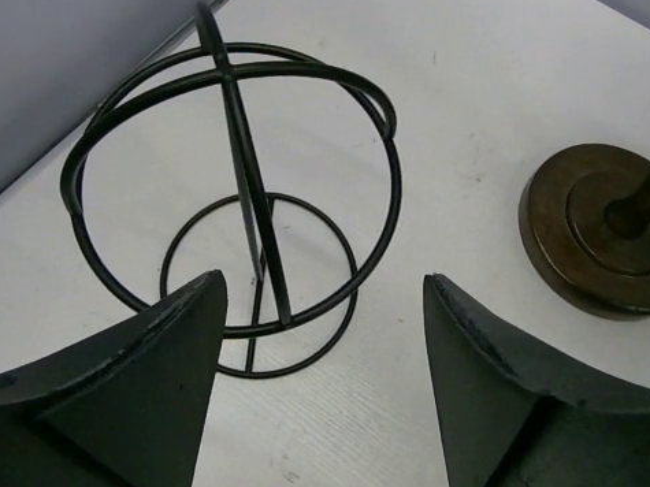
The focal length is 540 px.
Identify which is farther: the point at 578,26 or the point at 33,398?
the point at 578,26

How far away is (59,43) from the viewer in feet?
1.36

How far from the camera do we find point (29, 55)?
1.296ft

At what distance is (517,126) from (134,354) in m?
0.46

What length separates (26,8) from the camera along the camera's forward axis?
0.37 meters

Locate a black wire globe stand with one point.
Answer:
(260, 204)

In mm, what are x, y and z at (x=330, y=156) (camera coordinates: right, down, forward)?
(5, -73, 449)

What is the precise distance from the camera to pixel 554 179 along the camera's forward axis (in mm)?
436

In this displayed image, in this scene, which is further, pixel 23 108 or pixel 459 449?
pixel 23 108

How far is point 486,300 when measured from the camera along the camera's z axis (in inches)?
16.30

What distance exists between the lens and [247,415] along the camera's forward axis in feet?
1.20

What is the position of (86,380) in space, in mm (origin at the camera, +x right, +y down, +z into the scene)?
(-33, 19, 77)

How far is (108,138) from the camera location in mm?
434

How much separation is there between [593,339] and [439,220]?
0.490ft

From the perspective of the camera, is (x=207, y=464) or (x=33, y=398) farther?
(x=207, y=464)

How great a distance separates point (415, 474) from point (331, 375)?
3.34 inches

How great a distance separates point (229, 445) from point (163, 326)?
0.28 meters

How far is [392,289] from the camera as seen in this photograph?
16.15 inches
